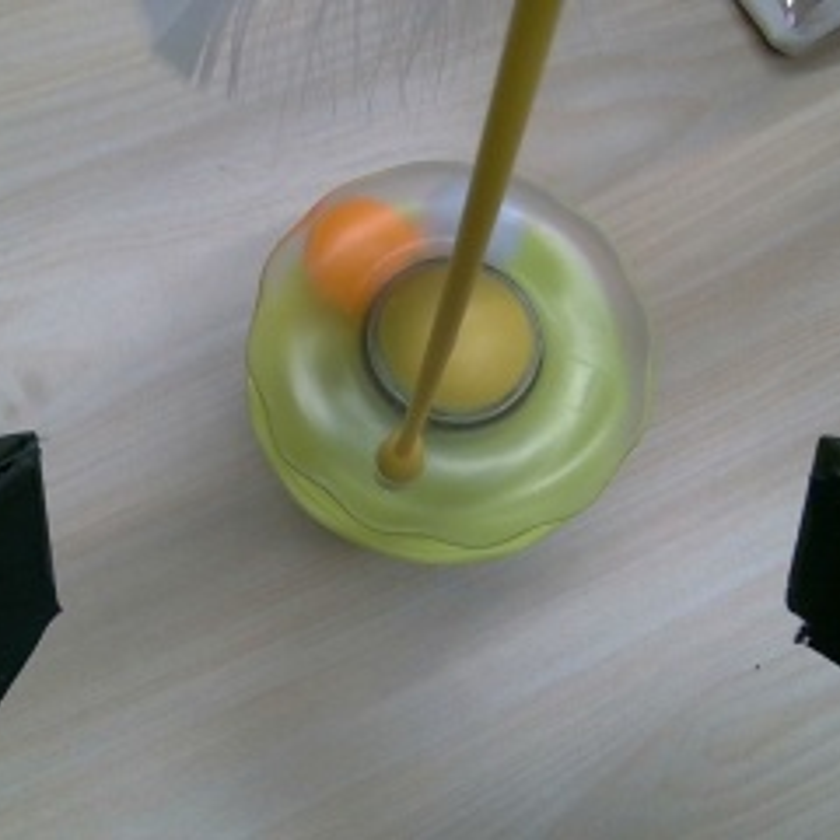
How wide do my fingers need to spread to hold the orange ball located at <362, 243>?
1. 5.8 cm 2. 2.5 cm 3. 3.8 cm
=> 2
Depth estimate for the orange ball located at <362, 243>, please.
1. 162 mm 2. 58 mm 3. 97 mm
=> 1
